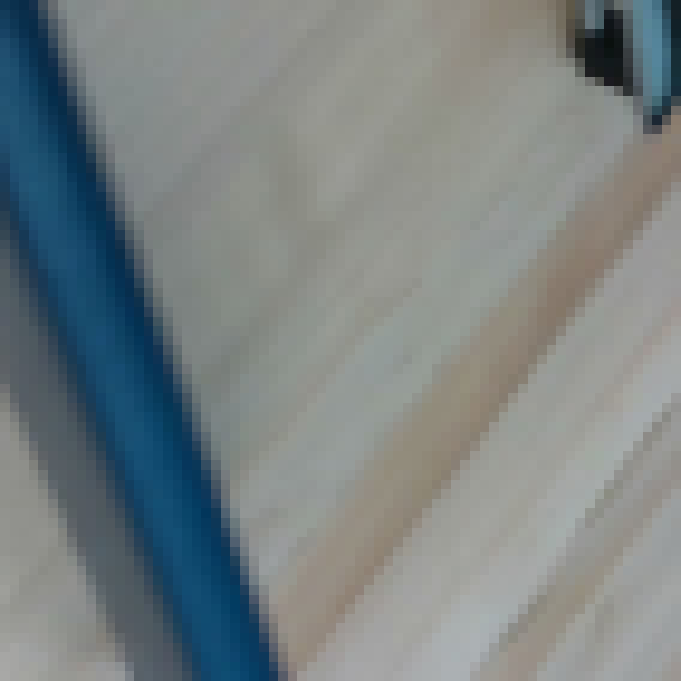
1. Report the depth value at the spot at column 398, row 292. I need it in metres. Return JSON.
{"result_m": 0.431}
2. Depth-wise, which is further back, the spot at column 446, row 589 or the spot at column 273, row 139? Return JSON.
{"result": "spot at column 446, row 589"}
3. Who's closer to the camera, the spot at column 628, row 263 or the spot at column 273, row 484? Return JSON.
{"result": "spot at column 273, row 484"}
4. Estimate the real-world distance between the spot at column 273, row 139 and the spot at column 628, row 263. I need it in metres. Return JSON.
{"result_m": 0.183}
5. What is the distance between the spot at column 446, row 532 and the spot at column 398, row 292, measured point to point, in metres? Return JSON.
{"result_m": 0.089}
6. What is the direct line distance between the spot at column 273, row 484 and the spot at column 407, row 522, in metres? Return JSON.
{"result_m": 0.068}
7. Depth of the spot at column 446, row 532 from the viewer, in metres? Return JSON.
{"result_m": 0.480}
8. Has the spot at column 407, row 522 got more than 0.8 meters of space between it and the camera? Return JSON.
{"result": false}
